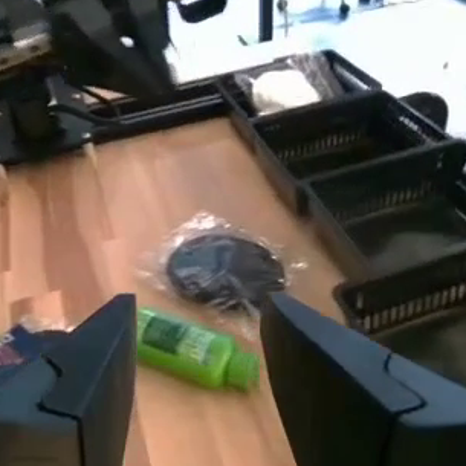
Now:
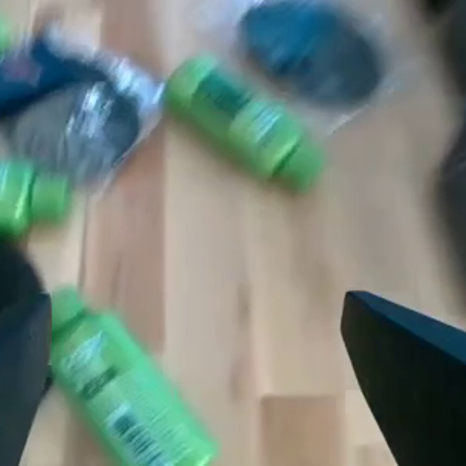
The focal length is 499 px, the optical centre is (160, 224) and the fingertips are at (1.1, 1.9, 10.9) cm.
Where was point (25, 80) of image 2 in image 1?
[11, 360]
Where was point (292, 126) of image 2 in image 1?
[223, 339]
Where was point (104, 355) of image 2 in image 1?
out of view
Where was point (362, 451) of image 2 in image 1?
out of view
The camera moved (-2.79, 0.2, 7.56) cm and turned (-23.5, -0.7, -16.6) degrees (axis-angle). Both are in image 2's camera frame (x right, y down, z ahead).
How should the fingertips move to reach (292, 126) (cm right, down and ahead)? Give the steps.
Same point in image 1: (223, 339)
Lens distortion: small
Without the rotation = (223, 339) rotated by (23.5, 0.7, 16.6) degrees = (223, 148)
Shift in x = 223 - 292 = -69 px
Pixels from centre = 223 - 160 = 63 px
Depth = (focal length · move right - pixels from centre · move ahead) / shift = (499 · (-2.79) - 63 · 7.56) / (-69) = (-1392.21 - 476.28) / (-69) = -1868.49 / (-69) = 27.1 cm
Right of the camera = (x - centre x) · depth / focal length = (292 - 160) · 27.1 / 499 = 7.2 cm
Down from the camera = (y - centre y) · depth / focal length = (126 - 224) · 27.1 / 499 = -5.3 cm
From the fingertips = (right, down, depth) - fingertips = (7.2, -5.3, 27.1) - (1.1, 1.9, 10.9) = (6.1, -7.2, 16.2) cm
Between the fingers? no
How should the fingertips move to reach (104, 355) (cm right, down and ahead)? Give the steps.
Same point in image 1: out of view, so can't triangulate
Estimated depth ≈ 21.0 cm
Right of the camera = (x - centre x) · depth / focal length = (104 - 160) · 21.0 / 499 = -2.4 cm
Down from the camera = (y - centre y) · depth / focal length = (355 - 224) · 21.0 / 499 = 5.5 cm
From the fingertips = (right, down, depth) - fingertips = (-2.4, 5.5, 21.0) - (1.1, 1.9, 10.9) = (-3.5, 3.6, 10.1) cm
Between the fingers? no
